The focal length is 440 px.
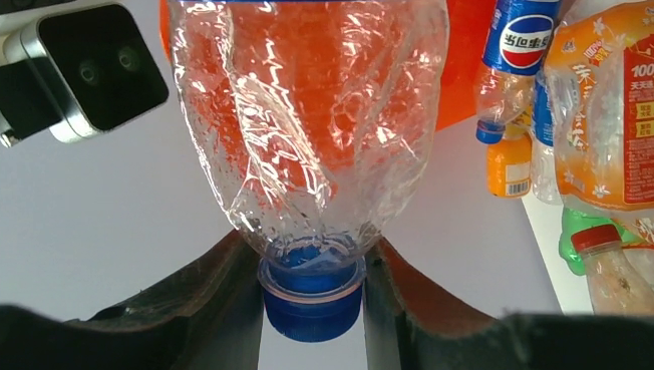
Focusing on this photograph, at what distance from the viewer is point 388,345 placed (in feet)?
0.245

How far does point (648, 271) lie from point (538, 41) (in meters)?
0.225

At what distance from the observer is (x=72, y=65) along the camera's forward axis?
0.494ft

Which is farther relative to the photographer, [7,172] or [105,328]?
[7,172]

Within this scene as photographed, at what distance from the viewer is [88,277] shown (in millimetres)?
734

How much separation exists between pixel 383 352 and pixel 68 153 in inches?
30.50

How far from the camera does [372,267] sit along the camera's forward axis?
0.105 m

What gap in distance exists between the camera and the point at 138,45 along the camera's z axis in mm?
174

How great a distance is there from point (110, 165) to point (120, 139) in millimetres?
47

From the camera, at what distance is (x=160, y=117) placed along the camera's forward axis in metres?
0.716

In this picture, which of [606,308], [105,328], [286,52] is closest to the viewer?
[105,328]

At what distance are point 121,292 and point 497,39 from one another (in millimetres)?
687

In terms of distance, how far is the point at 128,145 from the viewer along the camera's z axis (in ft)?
2.345

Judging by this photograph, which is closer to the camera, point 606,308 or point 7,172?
point 606,308

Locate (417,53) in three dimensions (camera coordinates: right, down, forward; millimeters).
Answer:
(18, -26, 85)

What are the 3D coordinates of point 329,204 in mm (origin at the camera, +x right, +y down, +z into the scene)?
(1, 4, 91)

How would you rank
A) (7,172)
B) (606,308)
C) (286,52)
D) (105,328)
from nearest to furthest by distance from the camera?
(105,328) < (286,52) < (606,308) < (7,172)

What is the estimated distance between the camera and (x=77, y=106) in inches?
6.02

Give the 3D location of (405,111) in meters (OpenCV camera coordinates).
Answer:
(0.016, -0.015, 0.089)

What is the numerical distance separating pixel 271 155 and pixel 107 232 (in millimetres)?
741

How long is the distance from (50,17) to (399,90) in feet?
0.421

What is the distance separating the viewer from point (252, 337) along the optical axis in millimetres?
113

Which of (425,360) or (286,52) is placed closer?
(425,360)
